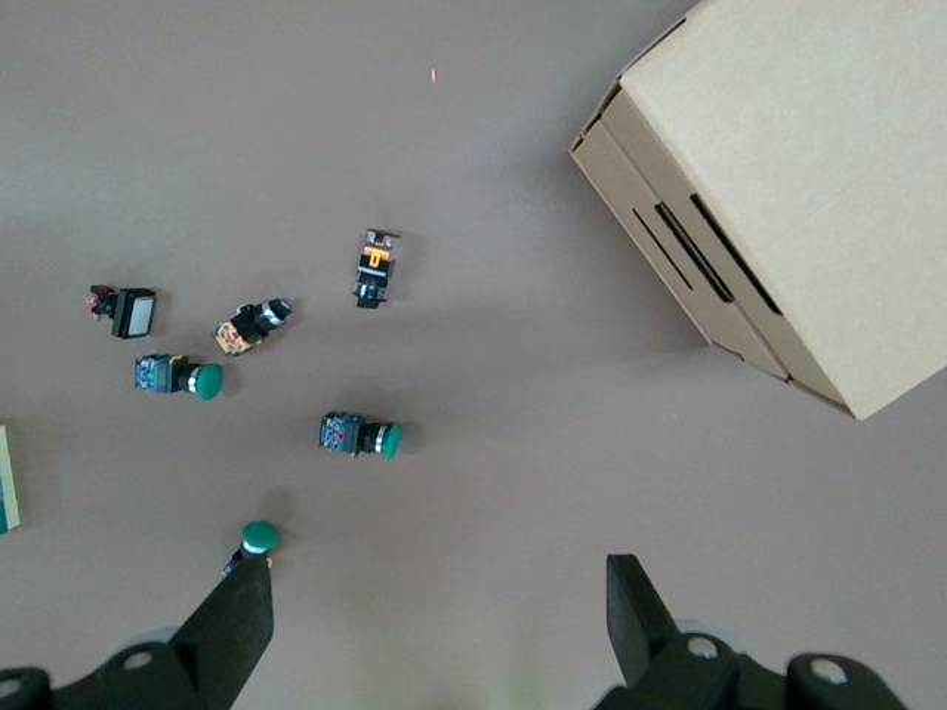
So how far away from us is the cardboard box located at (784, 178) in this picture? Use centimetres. 31
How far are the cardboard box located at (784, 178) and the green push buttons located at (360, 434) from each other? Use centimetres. 44
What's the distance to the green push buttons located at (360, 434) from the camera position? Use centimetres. 59
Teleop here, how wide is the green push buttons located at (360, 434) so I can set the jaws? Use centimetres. 4
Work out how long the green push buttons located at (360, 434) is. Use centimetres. 8
